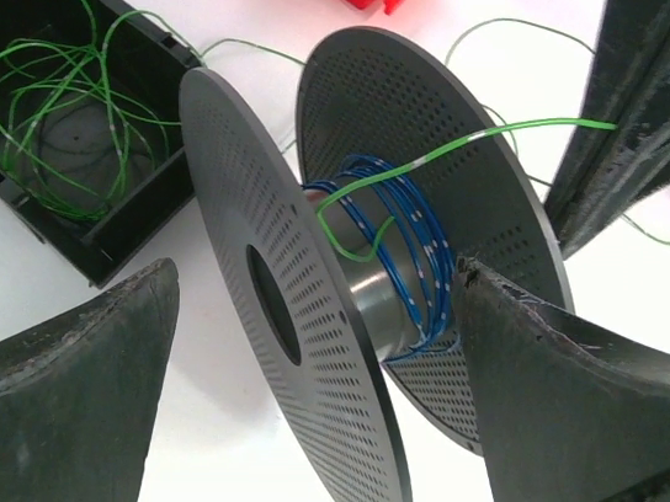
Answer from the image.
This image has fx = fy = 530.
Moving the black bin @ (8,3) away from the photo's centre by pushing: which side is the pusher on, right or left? Right
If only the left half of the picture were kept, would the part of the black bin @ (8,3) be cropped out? No
